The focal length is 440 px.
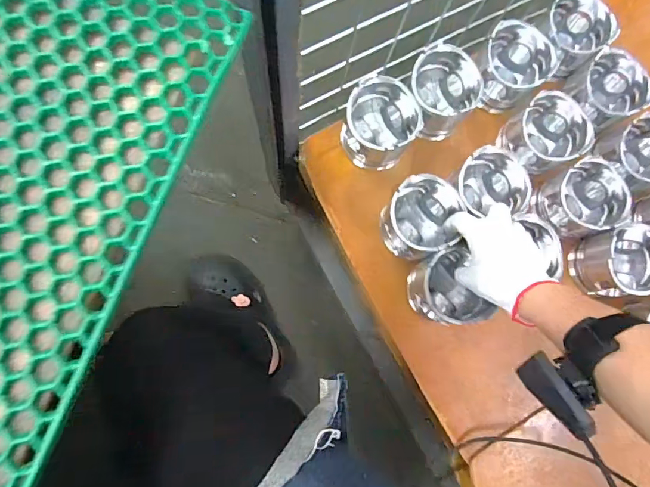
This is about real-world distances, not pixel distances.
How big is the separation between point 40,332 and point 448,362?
49.3cm

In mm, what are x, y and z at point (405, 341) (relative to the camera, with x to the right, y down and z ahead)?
(106, 128, 573)

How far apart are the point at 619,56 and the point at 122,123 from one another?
0.62 m

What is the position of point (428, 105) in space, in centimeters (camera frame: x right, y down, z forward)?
(12.7, -16.9, 54.2)

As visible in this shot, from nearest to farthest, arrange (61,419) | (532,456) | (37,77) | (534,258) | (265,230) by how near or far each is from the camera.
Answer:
(61,419), (37,77), (534,258), (532,456), (265,230)

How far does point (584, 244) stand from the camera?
574mm

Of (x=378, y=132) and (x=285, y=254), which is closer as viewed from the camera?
(x=378, y=132)

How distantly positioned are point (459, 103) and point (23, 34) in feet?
1.65

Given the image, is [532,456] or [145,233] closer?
[145,233]

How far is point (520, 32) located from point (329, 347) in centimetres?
60.6

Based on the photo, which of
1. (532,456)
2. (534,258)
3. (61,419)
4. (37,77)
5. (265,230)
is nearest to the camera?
(61,419)

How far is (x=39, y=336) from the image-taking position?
7.15 inches

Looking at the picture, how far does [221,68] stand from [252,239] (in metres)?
0.66

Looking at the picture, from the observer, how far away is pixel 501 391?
0.56 m

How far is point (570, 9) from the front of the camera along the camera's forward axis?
1.946 feet

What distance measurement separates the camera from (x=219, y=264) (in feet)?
2.75

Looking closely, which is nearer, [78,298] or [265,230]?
[78,298]

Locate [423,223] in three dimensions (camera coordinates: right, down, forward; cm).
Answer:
(12.9, -2.6, 57.4)

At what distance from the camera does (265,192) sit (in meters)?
0.85

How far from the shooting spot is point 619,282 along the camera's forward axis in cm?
52.7

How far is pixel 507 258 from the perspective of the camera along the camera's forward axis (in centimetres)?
47.6

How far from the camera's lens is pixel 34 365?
0.18 m

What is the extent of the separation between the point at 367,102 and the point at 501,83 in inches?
6.84
